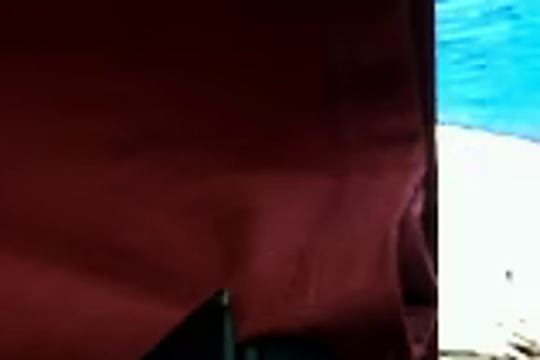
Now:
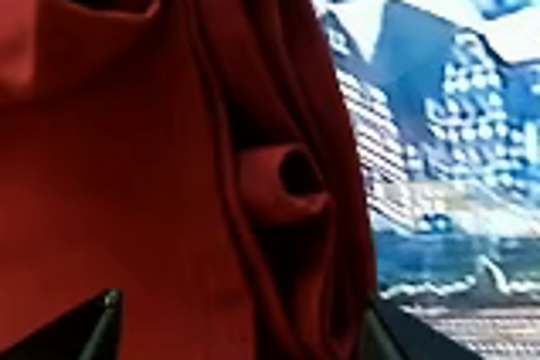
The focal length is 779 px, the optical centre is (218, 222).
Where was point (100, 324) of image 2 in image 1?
on the gripper
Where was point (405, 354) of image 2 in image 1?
on the gripper
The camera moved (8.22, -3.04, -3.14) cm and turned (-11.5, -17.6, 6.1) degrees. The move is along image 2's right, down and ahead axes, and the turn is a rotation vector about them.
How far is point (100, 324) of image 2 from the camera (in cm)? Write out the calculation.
Match in image 1: it moves with the camera, so can't triangulate
Depth by eye ~ 14.5 cm
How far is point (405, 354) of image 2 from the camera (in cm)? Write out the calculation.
Match in image 1: it moves with the camera, so can't triangulate
Depth by eye ~ 13.3 cm
